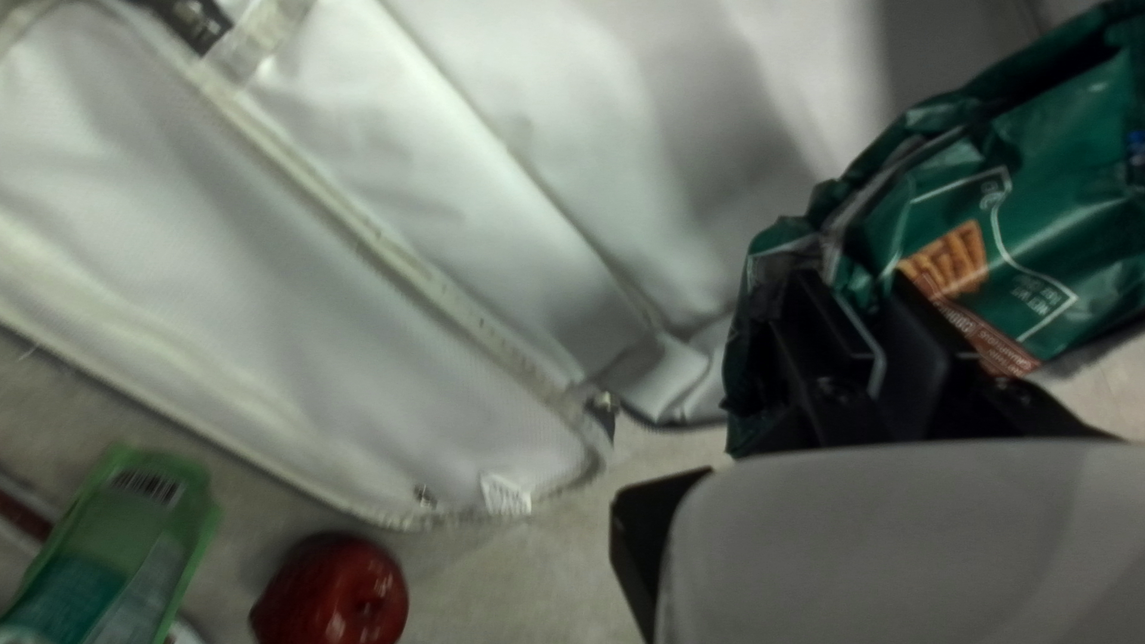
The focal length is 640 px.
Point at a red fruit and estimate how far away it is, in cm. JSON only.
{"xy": [336, 598], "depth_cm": 34.3}
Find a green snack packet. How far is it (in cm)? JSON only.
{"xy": [987, 200], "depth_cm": 13.8}
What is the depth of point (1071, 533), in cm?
6.9
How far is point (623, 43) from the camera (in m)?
0.220
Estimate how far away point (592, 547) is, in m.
0.408
